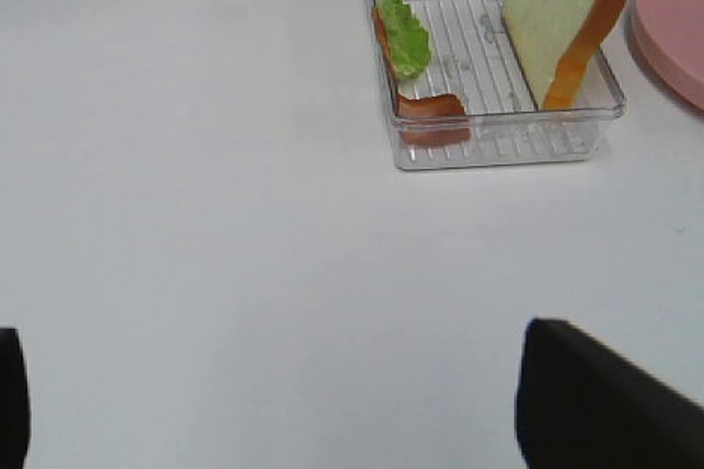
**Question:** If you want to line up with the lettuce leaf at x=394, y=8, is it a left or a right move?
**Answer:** right

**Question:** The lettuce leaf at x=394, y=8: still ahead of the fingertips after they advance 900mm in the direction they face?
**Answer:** no

